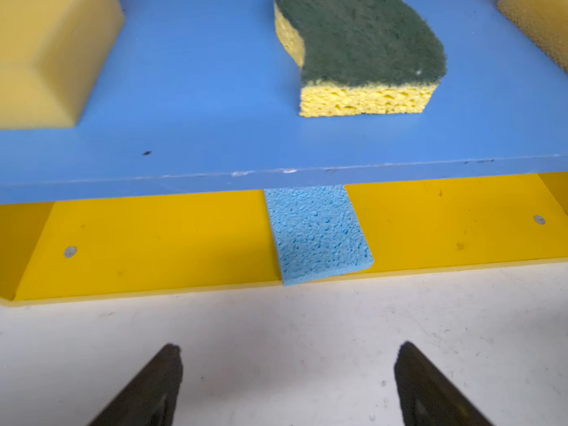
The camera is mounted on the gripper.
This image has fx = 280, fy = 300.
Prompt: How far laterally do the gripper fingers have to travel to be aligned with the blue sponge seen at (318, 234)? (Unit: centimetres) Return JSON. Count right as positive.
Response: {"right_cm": 2.8}

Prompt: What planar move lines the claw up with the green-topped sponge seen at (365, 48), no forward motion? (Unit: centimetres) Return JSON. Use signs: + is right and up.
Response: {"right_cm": 3.7, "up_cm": 8.8}

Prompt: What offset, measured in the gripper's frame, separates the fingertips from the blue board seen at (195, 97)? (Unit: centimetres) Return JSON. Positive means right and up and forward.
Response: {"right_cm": -4.7, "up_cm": 6.7, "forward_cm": 8.7}

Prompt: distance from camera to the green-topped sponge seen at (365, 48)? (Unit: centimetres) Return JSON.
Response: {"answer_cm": 12.9}

